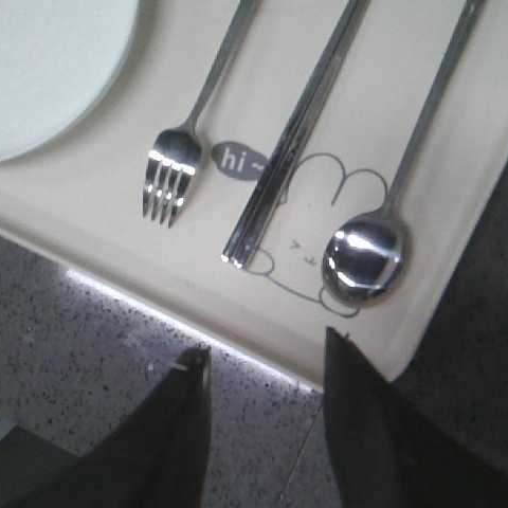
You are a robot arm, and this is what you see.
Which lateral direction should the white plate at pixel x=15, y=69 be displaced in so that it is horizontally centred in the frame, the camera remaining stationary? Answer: right
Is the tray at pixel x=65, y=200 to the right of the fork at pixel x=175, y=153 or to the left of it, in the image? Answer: left
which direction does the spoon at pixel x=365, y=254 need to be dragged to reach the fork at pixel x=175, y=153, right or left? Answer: left
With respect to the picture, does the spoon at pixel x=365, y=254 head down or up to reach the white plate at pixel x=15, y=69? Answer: up
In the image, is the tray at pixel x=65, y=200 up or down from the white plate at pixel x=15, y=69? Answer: down
